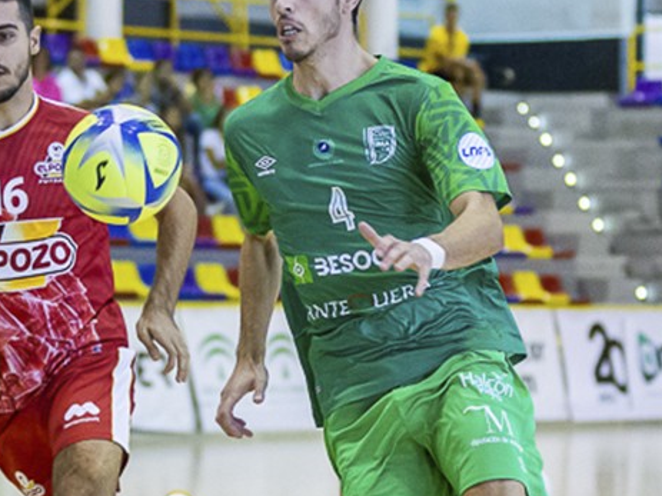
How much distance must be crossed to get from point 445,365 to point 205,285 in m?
18.7

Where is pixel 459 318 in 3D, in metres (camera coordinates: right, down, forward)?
(0.34, 0.18, 5.97)

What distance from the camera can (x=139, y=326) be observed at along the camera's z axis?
22.1ft

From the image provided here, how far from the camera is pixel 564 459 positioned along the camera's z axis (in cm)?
1853

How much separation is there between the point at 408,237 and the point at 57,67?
19.7 m

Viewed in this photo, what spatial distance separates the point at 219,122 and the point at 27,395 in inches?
730

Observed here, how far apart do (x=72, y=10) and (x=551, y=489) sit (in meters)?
16.9

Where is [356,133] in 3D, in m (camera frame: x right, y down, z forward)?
(0.07, -0.30, 5.98)

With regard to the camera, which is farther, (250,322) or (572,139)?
(572,139)

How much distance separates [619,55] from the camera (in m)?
34.8

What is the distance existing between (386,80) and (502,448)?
1052 mm

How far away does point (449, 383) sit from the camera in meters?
5.81

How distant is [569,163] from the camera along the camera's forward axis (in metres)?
32.1

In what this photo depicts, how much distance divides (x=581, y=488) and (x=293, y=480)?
6.70 ft

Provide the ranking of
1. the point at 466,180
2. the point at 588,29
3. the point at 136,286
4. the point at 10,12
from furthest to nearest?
the point at 588,29
the point at 136,286
the point at 10,12
the point at 466,180

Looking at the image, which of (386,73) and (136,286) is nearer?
(386,73)

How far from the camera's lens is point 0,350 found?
6.76 metres

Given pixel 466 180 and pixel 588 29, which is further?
pixel 588 29

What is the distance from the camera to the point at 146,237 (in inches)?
977

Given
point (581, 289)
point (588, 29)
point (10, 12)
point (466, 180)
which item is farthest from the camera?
point (588, 29)

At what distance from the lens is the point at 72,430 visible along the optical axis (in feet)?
21.7

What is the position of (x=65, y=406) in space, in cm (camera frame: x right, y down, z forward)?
(-78, 47, 665)

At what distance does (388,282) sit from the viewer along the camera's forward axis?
595 cm
